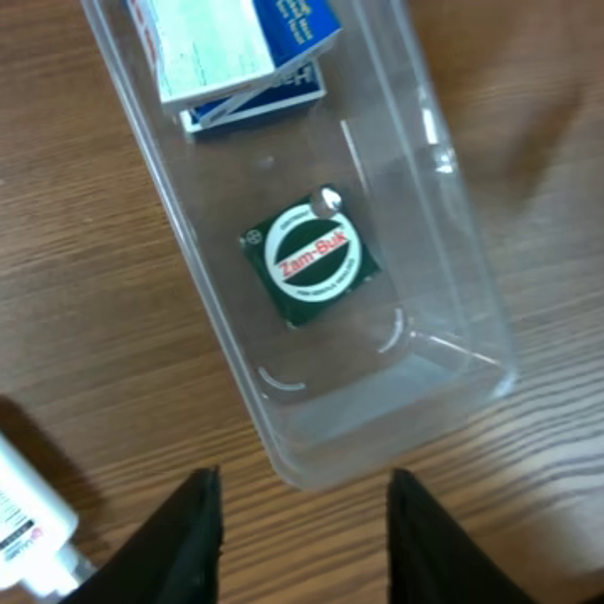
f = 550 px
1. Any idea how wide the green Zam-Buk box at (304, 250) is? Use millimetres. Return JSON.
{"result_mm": 59}
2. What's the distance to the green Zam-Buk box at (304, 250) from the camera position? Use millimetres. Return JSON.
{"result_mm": 299}
